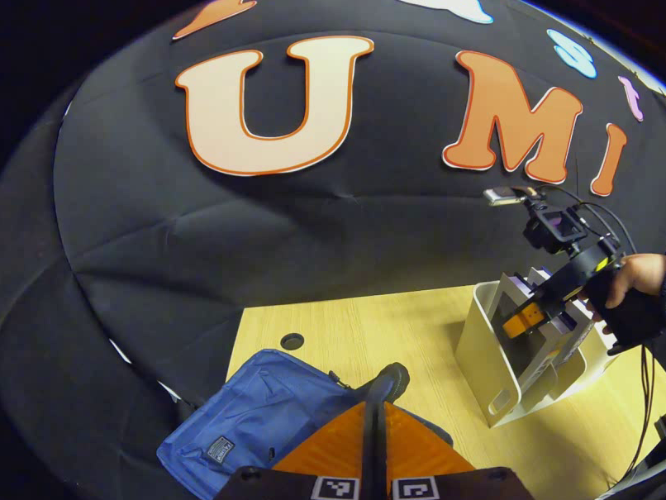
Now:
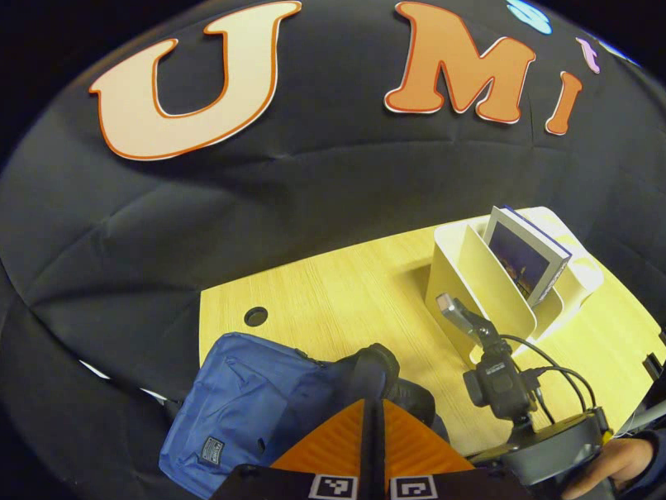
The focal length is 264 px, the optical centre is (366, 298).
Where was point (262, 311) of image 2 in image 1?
[299, 337]
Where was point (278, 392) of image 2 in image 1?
[302, 408]
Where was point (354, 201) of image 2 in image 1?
[405, 249]
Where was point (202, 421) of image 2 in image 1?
[219, 420]
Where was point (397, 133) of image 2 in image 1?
[451, 188]
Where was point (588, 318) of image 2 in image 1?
[610, 382]
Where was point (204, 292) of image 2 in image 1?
[247, 310]
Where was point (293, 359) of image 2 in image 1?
[324, 380]
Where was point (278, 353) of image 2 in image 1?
[310, 373]
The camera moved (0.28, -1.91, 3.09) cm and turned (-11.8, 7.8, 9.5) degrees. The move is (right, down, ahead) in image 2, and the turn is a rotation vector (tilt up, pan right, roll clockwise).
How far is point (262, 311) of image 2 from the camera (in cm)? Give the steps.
In image 1: (299, 337)
Lens distortion: too large to triangulate
Depth by eye ~ 56.8 cm
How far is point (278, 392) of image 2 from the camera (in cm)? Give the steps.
In image 1: (302, 408)
Lens distortion: too large to triangulate
Depth by eye ~ 34.7 cm
